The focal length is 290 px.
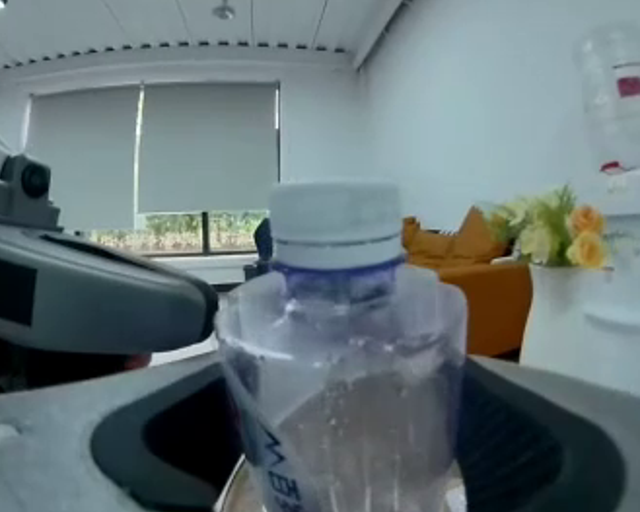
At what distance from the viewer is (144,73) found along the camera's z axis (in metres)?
3.006

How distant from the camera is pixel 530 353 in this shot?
357mm

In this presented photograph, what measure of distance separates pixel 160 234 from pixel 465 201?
3.342 metres

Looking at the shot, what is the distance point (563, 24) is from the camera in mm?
785

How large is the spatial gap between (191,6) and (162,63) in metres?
0.925

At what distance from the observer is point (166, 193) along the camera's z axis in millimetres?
3335

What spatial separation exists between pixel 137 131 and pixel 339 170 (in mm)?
2595

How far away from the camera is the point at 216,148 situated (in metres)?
3.377

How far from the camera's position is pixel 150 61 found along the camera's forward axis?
2.847m

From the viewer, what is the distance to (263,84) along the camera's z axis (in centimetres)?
337.2

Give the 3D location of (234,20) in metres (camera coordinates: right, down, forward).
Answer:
(-1.005, -2.495, 2.528)

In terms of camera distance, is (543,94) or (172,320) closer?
(172,320)

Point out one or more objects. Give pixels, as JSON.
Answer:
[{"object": "bottle", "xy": [339, 427]}]

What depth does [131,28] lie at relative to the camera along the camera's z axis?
93.89 inches

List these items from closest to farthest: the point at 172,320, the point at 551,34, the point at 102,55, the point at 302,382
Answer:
the point at 302,382 → the point at 172,320 → the point at 551,34 → the point at 102,55

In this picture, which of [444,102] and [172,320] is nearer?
[172,320]

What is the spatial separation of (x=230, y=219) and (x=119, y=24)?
2591mm

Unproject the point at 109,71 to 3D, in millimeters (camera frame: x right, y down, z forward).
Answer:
(-2730, -2185, 2860)
